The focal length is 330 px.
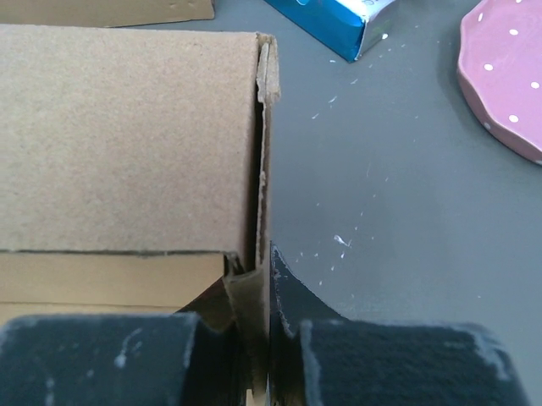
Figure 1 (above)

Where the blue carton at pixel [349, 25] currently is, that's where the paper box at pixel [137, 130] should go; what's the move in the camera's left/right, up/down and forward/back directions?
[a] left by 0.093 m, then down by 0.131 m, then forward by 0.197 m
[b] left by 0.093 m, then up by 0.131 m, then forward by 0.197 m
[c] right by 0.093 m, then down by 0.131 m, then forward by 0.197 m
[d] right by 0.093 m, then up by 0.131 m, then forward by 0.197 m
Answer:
d
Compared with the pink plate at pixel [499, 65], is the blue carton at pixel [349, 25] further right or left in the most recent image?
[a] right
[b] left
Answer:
b
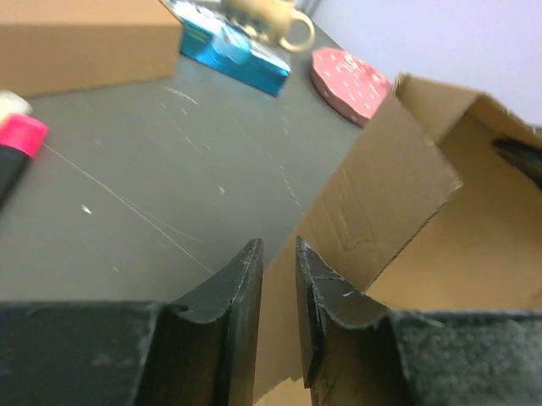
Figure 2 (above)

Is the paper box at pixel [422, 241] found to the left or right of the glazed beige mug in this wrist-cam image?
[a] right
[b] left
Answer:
a
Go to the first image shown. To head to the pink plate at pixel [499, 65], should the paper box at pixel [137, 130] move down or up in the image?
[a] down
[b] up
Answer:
b
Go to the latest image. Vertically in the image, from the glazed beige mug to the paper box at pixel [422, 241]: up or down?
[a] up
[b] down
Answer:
b
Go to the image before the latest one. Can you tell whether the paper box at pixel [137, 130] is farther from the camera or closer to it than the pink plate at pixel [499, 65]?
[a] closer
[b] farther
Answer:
a
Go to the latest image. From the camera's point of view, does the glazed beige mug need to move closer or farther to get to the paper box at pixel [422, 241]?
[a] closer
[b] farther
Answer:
a
